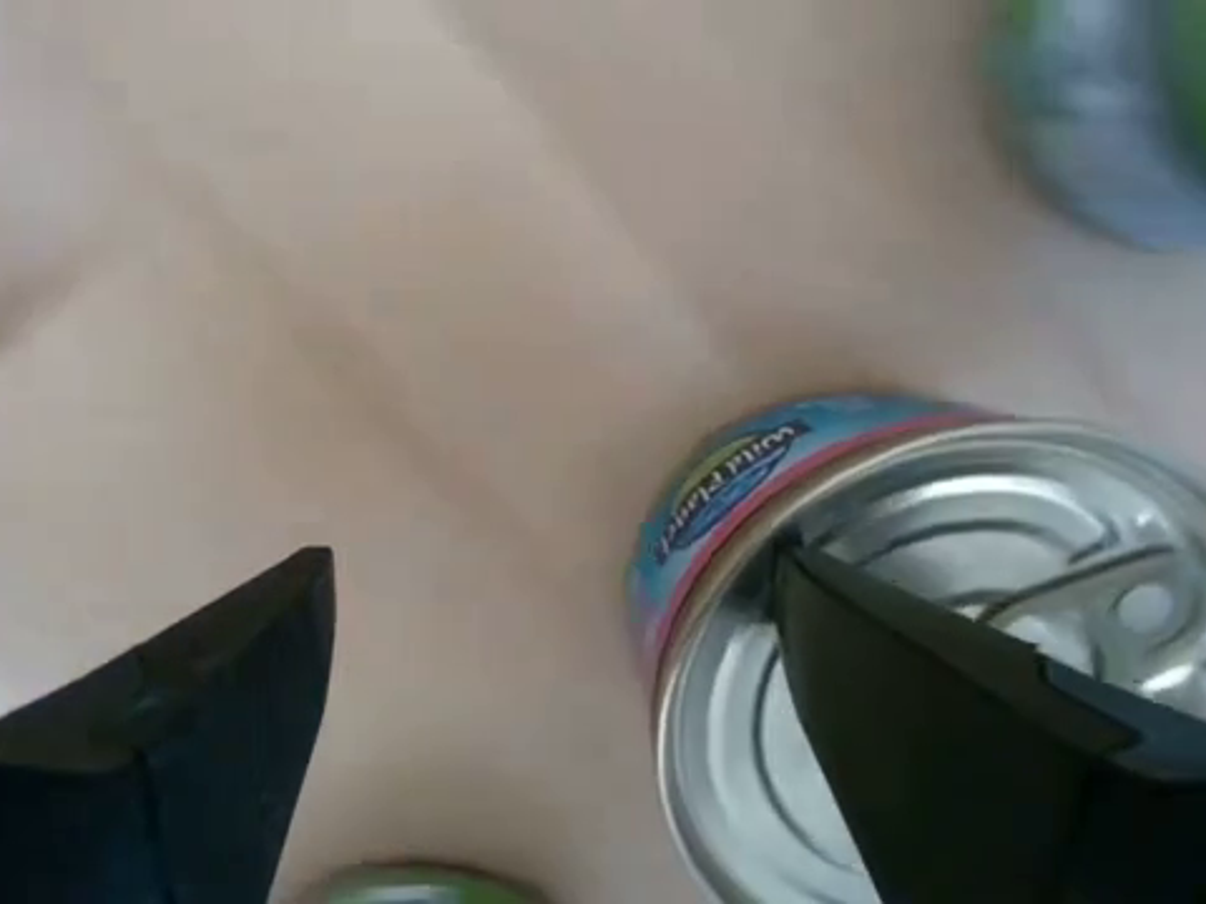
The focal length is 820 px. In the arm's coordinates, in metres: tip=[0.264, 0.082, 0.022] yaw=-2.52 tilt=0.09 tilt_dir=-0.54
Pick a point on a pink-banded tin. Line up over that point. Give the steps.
Pink-banded tin: at (998, 516)
Going straight down, the gripper lands at: (556, 513)
Offset right in the picture ~ 0.055 m
Offset up in the picture ~ 0.011 m
Picture right, in the arm's axes = (cos(yaw), sin(yaw)) = (cos(-2.52), sin(-2.52)) = (-0.813, -0.582)
Picture up, in the arm's axes = (-sin(yaw), cos(yaw)) = (0.582, -0.813)
Move = offset right * picture right + offset up * picture up = 0.055 * (-0.813, -0.582) + 0.011 * (0.582, -0.813) = (-0.038, -0.041) m
Goal = tip + move = (0.264, 0.082) + (-0.038, -0.041) = (0.226, 0.041) m
Length of the move = sqrt((-0.038)**2 + (-0.041)**2) = 0.056 m
Lined up before moving (within 0.02 m)? 0.056 >= 0.02, so no
